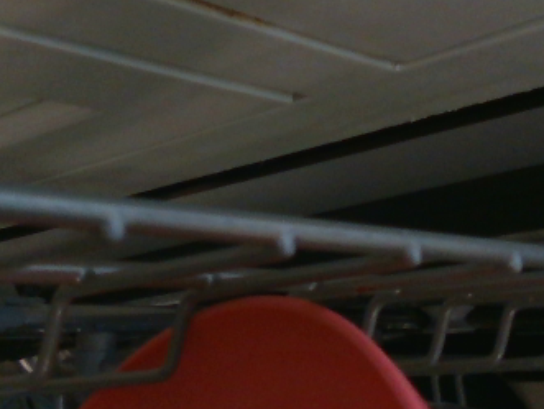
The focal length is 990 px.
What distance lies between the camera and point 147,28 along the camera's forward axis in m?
0.272

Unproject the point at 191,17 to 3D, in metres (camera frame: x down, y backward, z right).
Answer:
(-0.050, -0.265, -0.022)

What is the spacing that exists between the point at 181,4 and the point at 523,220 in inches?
7.68

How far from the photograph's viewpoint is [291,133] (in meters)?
0.394

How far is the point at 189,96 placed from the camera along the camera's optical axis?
0.335 m

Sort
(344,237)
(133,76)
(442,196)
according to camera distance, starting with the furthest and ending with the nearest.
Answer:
1. (442,196)
2. (133,76)
3. (344,237)

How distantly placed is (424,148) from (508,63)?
98 millimetres

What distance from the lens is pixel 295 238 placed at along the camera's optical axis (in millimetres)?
153

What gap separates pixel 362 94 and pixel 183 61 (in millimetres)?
75

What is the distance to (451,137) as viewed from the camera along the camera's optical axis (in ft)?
1.330

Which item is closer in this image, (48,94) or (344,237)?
(344,237)

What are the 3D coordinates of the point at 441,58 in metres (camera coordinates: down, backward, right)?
(-0.046, -0.311, 0.053)

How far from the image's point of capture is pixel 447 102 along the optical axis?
0.366 m

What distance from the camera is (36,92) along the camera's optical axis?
12.63 inches

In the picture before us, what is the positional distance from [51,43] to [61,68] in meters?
0.022

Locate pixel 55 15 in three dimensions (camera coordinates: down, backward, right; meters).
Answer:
(-0.049, -0.258, -0.057)

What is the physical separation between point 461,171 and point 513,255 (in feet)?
0.754

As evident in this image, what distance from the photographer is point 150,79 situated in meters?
0.313

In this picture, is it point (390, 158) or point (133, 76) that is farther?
point (390, 158)

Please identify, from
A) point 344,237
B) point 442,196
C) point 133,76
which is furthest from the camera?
point 442,196

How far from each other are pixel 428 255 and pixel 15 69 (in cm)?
16.8

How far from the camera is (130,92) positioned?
32.6 cm
